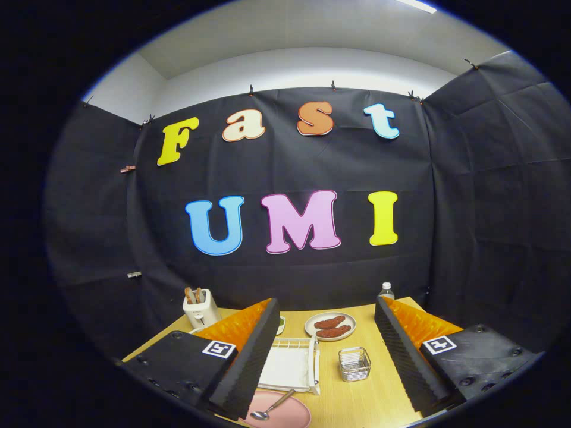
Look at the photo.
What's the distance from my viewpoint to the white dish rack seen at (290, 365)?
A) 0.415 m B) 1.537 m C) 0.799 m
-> A)
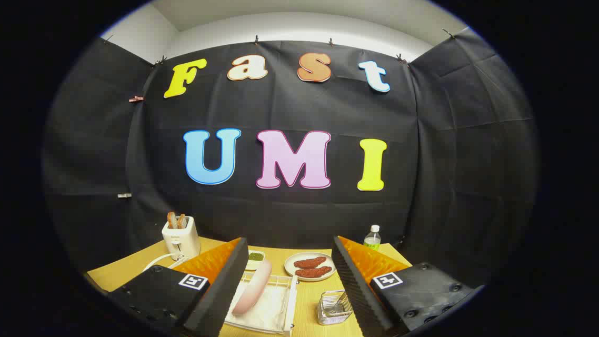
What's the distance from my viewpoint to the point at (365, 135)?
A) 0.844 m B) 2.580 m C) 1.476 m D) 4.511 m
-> A)
